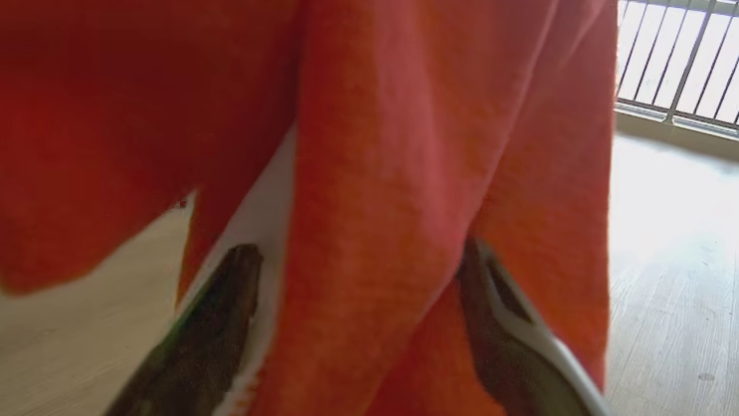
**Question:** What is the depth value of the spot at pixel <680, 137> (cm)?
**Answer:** 301.1 centimetres

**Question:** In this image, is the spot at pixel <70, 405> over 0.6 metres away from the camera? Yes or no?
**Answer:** Yes

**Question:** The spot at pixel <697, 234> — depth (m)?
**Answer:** 1.705 metres

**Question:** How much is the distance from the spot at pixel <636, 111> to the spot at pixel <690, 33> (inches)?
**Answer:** 22.0 inches

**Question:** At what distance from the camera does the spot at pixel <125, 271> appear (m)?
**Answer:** 1.026 metres

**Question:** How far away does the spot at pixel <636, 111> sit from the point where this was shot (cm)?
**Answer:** 319.0 centimetres

